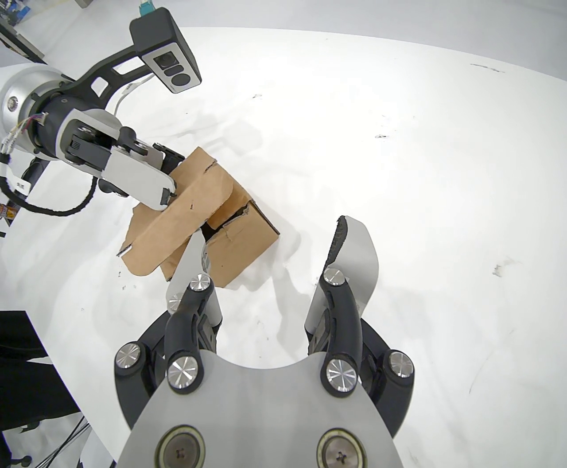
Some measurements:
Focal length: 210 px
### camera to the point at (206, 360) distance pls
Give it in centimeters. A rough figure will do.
roughly 6 cm

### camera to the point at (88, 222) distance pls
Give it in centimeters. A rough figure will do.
roughly 32 cm

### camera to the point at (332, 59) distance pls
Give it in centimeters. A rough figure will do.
roughly 27 cm

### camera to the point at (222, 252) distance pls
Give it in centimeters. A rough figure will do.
roughly 19 cm

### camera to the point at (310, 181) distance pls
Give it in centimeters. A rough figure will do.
roughly 23 cm

